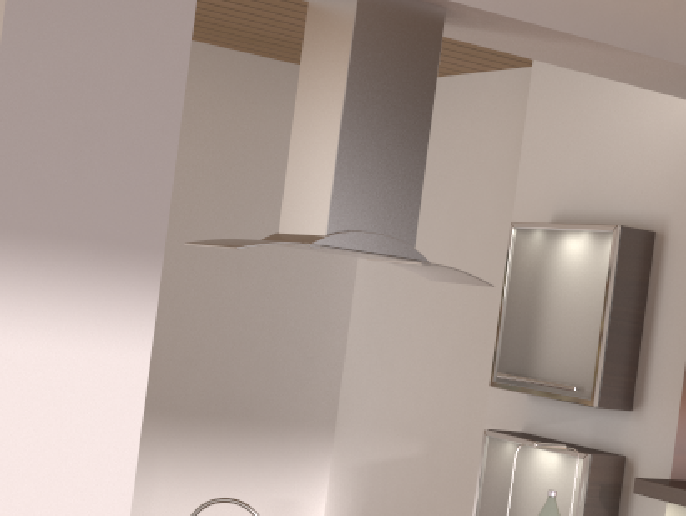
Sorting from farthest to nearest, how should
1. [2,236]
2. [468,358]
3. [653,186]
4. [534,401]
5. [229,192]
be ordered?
[229,192] → [468,358] → [534,401] → [653,186] → [2,236]

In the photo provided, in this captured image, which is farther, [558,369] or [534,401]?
[534,401]

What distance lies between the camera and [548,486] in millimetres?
4909

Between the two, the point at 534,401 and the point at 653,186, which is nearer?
the point at 653,186

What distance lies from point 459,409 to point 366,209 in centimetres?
256

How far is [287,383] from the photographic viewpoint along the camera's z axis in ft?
22.0

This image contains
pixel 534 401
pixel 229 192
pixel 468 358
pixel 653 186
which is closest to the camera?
pixel 653 186

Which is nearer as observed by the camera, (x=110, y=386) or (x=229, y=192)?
(x=110, y=386)

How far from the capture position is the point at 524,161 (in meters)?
5.55

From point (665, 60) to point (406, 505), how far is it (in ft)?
9.39

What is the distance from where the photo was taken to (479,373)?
231 inches

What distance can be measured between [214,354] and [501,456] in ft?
5.83

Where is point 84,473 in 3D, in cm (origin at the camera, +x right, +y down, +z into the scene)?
(-54, 46, 316)

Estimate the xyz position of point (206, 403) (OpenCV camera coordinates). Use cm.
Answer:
(-59, 64, 651)

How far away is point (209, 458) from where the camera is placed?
652 cm

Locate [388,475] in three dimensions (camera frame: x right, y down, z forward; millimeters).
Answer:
(195, 939, 6377)

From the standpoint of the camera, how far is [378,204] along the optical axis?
3.57 meters

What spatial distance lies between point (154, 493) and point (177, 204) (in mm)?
1242

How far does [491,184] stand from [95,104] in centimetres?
304

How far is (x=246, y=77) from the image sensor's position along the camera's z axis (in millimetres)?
6543

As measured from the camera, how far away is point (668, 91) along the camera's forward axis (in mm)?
4359

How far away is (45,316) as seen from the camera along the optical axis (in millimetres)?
3113

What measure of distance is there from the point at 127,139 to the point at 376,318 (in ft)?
11.6
